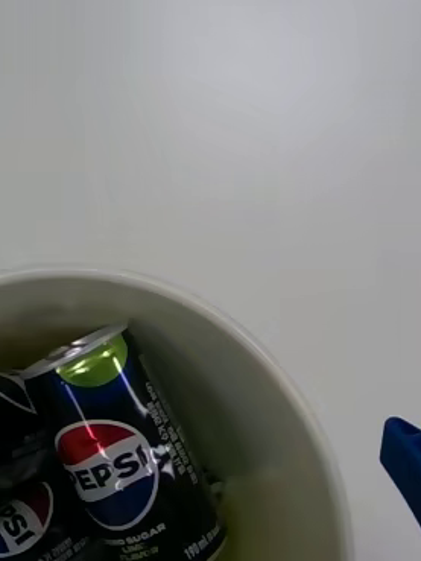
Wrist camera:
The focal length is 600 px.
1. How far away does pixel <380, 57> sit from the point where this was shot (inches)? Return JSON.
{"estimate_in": 23.0}
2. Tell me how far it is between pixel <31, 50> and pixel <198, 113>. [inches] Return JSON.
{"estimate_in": 6.1}
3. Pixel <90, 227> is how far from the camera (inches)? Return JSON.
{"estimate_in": 18.6}
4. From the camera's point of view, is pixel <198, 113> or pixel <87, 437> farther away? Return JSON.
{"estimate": "pixel <198, 113>"}
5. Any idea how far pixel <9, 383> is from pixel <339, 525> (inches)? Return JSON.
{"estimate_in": 5.7}
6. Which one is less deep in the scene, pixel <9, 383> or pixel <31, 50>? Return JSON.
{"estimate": "pixel <9, 383>"}
